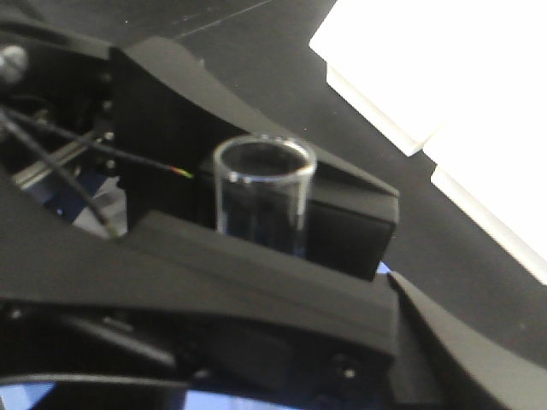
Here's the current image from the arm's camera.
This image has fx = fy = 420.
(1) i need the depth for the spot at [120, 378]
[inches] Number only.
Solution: 2.7
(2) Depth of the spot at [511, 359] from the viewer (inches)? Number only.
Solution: 3.1
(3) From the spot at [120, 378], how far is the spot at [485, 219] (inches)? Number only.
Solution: 13.0
